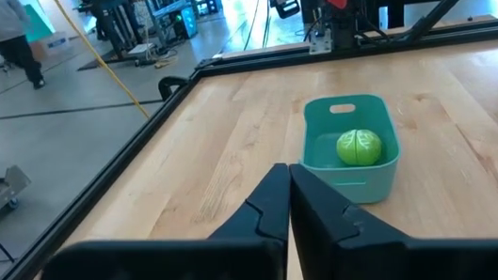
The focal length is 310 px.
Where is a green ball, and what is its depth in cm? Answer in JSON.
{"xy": [359, 142], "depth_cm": 35.2}
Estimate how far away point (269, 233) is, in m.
0.06
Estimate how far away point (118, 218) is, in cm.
38.6
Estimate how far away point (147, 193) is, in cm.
42.0
